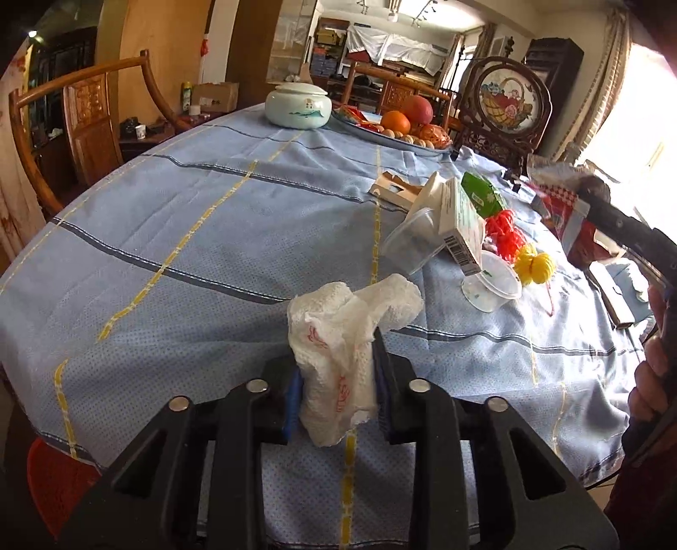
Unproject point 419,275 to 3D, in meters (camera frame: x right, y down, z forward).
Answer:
(0.068, 0.004, 0.213)

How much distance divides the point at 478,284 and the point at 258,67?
248.8cm

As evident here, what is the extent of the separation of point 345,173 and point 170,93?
7.368 feet

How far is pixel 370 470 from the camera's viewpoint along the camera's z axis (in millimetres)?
88

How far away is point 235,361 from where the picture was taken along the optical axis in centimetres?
11.4

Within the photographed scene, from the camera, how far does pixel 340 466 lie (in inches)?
3.47

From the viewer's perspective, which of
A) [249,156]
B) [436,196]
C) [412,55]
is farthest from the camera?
[412,55]

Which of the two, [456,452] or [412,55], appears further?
[412,55]

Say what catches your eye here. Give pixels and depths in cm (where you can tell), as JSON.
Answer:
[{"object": "crumpled white paper napkin", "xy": [342, 338], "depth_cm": 10.1}, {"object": "clear plastic cup", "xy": [412, 241]}, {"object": "wooden chair", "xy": [85, 126]}, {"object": "blue tablecloth", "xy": [190, 220], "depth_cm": 19.7}, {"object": "red stool", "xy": [55, 478]}, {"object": "small carton", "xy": [460, 224], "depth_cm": 17.7}]

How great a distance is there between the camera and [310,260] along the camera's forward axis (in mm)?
195

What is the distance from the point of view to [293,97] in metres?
0.41

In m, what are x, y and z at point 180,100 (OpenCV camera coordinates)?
(-1.398, -1.491, 1.598)

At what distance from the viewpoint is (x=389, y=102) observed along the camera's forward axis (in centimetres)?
111.0

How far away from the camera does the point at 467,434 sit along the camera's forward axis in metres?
0.06

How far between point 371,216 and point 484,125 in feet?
1.87

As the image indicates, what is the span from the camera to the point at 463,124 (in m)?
0.57

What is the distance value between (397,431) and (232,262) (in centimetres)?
15.6

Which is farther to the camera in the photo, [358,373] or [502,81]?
[502,81]
